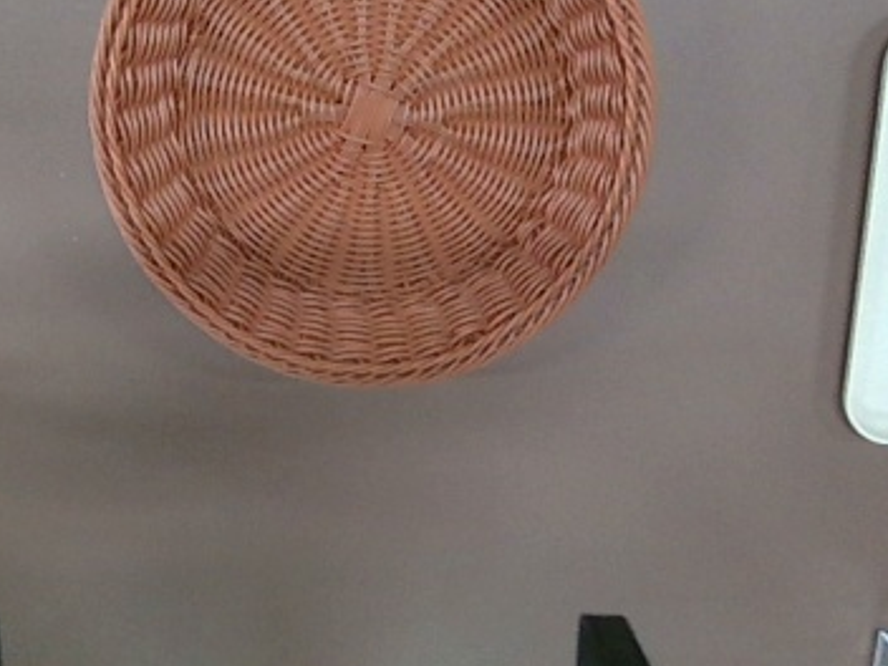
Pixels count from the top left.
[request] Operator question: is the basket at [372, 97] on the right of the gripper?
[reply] Yes.
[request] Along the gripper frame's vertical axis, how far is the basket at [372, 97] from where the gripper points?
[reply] 4.3 inches up.
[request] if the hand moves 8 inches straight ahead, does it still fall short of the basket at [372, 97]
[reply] Yes.
